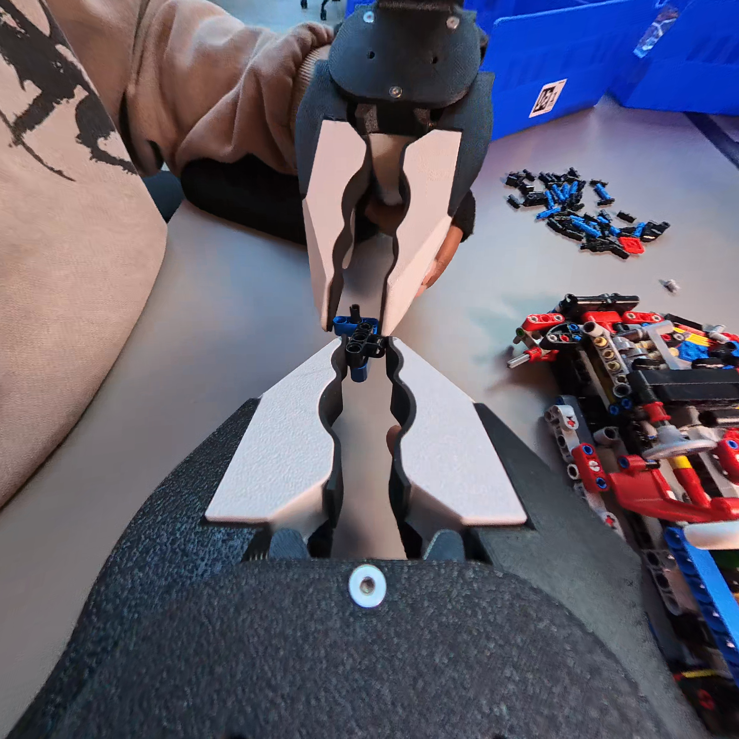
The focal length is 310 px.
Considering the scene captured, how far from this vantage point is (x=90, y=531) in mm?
146

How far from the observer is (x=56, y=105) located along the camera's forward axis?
0.173m

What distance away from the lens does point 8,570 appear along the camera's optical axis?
137mm

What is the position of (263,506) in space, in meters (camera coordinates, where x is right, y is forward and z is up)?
(-0.022, 0.065, -0.029)

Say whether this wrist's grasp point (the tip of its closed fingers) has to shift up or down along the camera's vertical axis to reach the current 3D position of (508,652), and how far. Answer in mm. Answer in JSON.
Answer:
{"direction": "down", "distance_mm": 54}

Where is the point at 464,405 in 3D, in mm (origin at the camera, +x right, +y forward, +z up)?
(29, 93, -11)

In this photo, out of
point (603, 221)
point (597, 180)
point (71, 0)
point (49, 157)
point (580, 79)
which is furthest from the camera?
point (580, 79)

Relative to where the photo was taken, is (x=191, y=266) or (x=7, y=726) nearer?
(x=7, y=726)

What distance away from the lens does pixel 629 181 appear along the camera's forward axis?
329 millimetres

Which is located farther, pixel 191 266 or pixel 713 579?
pixel 191 266

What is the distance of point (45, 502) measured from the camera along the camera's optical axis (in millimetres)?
151

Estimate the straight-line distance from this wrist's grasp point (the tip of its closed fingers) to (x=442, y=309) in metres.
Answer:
0.096

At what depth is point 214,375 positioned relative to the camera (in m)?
0.191

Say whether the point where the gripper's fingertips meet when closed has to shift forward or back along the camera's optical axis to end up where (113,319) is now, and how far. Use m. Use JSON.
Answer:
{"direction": "forward", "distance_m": 0.033}

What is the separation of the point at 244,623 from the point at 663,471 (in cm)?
22.5

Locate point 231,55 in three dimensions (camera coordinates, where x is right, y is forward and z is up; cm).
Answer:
(-10.4, 23.5, 23.8)

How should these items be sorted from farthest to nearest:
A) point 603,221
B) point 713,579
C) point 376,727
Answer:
point 603,221
point 713,579
point 376,727

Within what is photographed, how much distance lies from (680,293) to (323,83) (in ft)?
0.975

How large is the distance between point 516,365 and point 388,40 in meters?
0.178

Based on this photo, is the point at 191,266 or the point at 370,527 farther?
the point at 191,266

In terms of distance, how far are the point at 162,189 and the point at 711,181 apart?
0.565m

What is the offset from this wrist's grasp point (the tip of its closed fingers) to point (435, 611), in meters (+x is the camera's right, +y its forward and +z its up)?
(0.010, -0.106, -0.051)

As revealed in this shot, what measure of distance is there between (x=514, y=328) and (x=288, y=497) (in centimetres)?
20.3

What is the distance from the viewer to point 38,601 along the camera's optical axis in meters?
0.132

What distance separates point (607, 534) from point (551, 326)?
0.159 metres

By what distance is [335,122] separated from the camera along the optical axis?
151 millimetres

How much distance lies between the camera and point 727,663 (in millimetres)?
102
